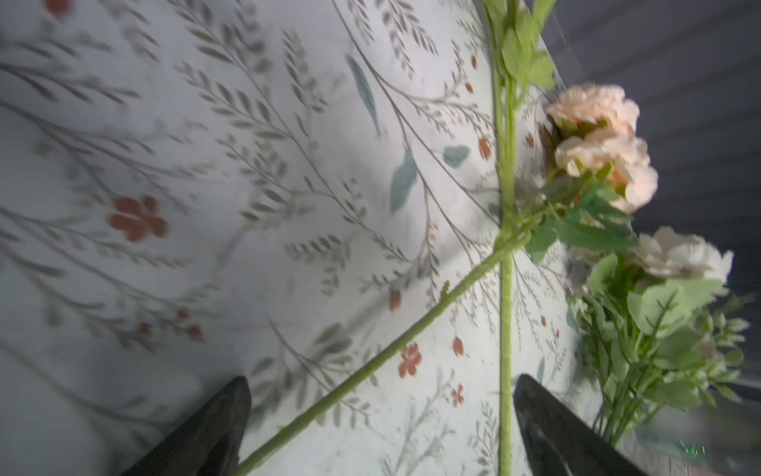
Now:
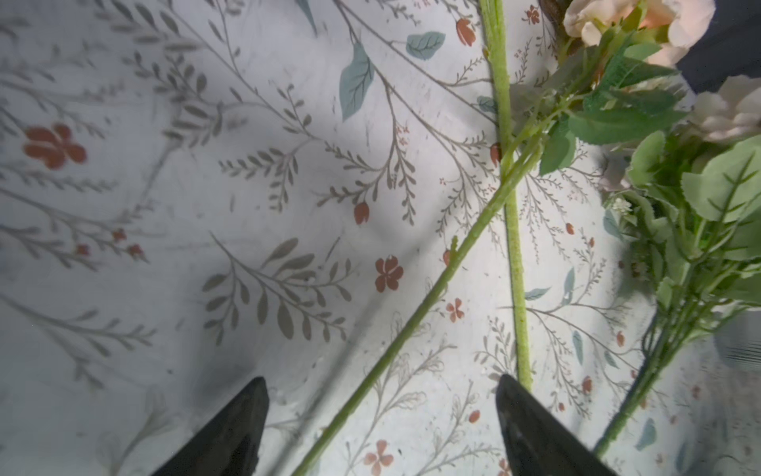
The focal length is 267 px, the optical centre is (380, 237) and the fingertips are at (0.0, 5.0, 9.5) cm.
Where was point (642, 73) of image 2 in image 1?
[607, 209]
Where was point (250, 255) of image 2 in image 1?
[298, 339]
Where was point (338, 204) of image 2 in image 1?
[377, 291]
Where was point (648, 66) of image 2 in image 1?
[611, 206]
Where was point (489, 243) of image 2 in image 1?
[487, 332]
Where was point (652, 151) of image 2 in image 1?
[607, 268]
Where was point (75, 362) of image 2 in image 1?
[111, 457]
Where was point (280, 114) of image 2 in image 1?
[341, 205]
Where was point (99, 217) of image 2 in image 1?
[167, 295]
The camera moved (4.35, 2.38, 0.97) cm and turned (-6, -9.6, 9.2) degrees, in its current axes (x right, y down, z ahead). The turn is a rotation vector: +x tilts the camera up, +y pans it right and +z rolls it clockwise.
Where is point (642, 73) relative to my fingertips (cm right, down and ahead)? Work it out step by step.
Same point in image 1: (607, 209)
Lens distortion: small, but non-square pixels can throw off triangulation
Depth by eye ~ 14.8 cm
Right of the camera ~ 14.6 cm
Down from the camera ~ -8.6 cm
From the fingertips = (right, down, depth) - fingertips = (14.6, -8.6, 14.8) - (0.0, 5.0, 9.5) = (14.6, -13.6, 5.3) cm
Between the fingers? no
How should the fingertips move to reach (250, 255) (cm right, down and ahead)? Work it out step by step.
Same point in image 1: (298, 339)
Lens distortion: small
With the camera's turn undone = (298, 339) rotated by (6, 9.6, -9.2) degrees = (361, 313)
Shift in x = 361 - 250 = 111 px
Pixels from centre = 361 - 380 = -19 px
Depth = (focal length * move right - pixels from centre * move ahead) / shift = (267 * 4.35 - (-19) * 0.97) / 111 = (1161.45 - (-18.43)) / 111 = 1179.88 / 111 = 10.6 cm
Right of the camera = (x - centre x) * depth / focal length = (250 - 380) * 10.6 / 267 = -5.2 cm
Down from the camera = (y - centre y) * depth / focal length = (255 - 237) * 10.6 / 267 = 0.7 cm
From the fingertips = (right, down, depth) - fingertips = (-5.2, 0.7, 10.6) - (0.0, 5.0, 9.5) = (-5.2, -4.3, 1.1) cm
Between the fingers? no
